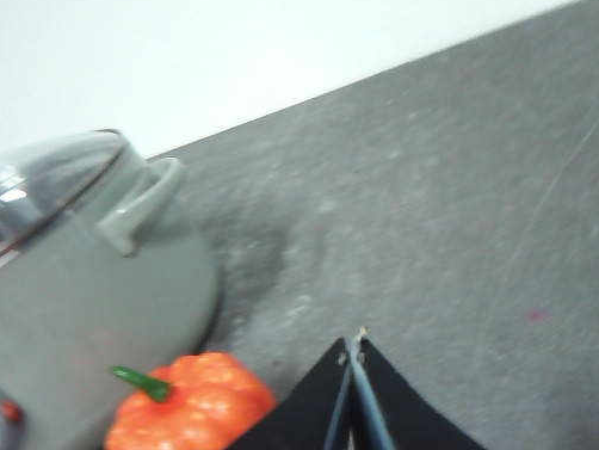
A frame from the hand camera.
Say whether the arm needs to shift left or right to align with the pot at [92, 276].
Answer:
Left
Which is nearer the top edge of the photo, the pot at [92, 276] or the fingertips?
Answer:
The pot at [92, 276]
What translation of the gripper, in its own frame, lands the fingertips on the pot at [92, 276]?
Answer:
Left 143 mm / down 50 mm / forward 158 mm
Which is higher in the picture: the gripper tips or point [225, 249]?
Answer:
Point [225, 249]
